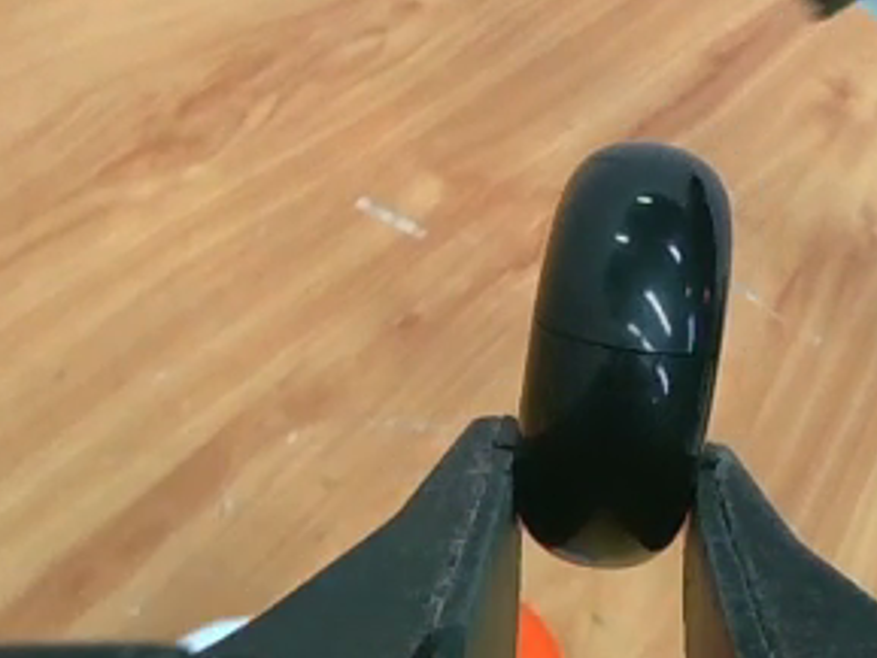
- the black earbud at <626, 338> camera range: 5 inches
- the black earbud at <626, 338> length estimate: 2 inches
